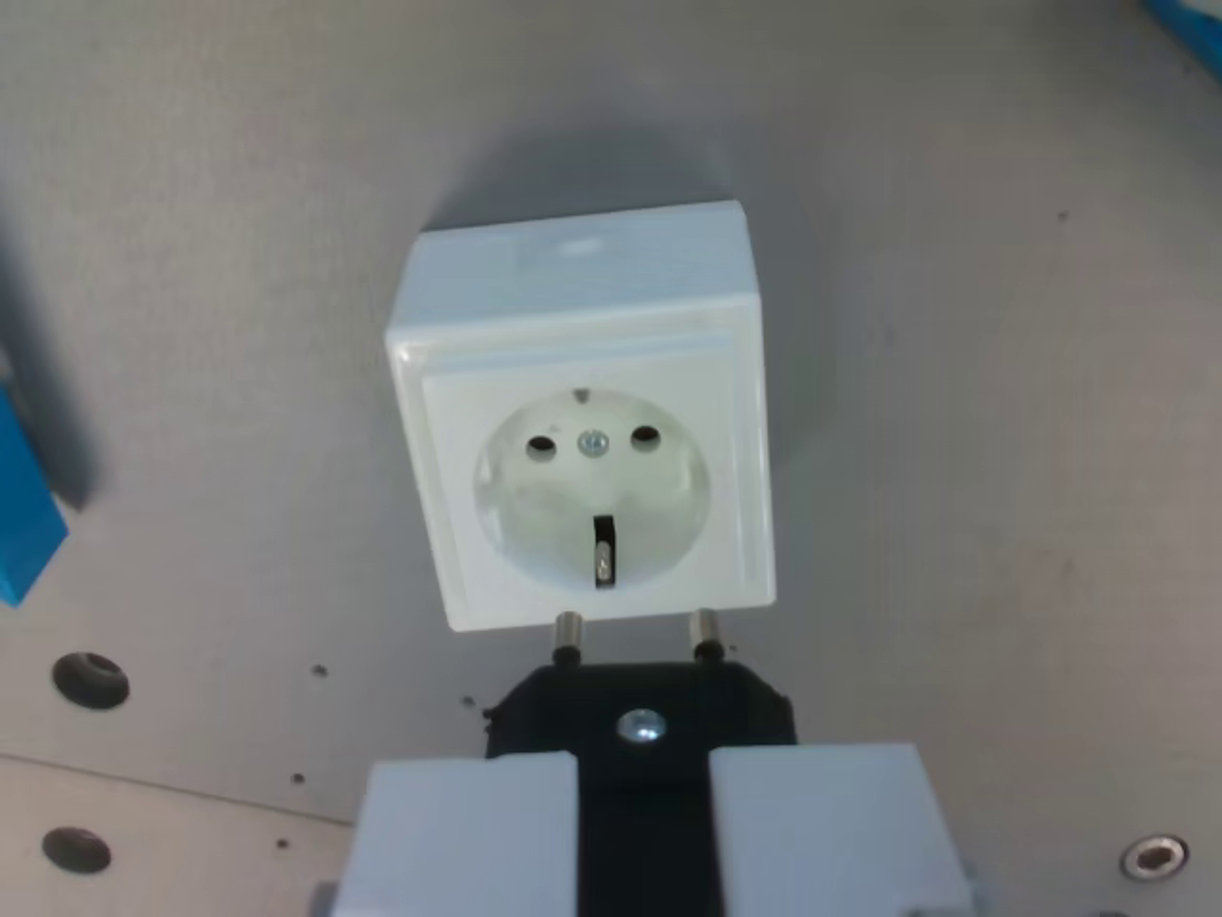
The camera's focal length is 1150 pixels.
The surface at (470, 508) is 1.9 in above the work surface.
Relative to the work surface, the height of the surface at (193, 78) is 0.0 in.
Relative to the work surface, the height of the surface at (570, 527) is 1.5 in.
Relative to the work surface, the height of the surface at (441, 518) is 1.9 in.
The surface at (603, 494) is 1.3 in above the work surface.
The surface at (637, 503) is 1.4 in above the work surface.
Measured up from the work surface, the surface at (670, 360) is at 1.9 in.
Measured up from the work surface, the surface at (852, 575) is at 0.0 in.
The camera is 8.5 in above the work surface.
